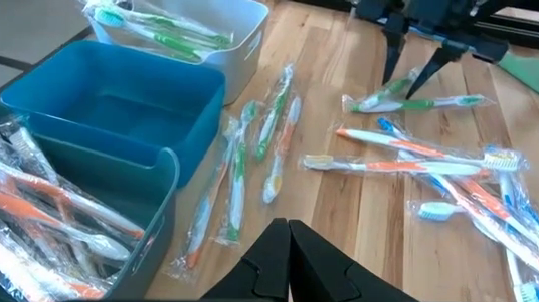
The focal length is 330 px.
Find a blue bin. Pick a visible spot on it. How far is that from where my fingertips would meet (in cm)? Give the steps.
Where the fingertips would meet: at (288, 239), depth ≈ 11.0 cm
Blue bin: at (123, 101), depth ≈ 40.3 cm
Forward = object depth − fingertip depth = 40.3 − 11.0 = 29.3 cm
Right of the fingertips ≈ -17.8 cm
Down from the fingertips ≈ -12.0 cm
Total distance = √(forward² + right² + down²) = √(29.3² + (-17.8)² + (-12.0)²) = 36.3 cm
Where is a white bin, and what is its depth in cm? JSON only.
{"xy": [237, 16], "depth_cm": 44.5}
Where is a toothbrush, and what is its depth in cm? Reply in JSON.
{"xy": [275, 179], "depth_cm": 34.1}
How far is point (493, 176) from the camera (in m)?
0.330
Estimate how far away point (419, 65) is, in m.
0.513
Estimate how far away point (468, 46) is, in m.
0.386
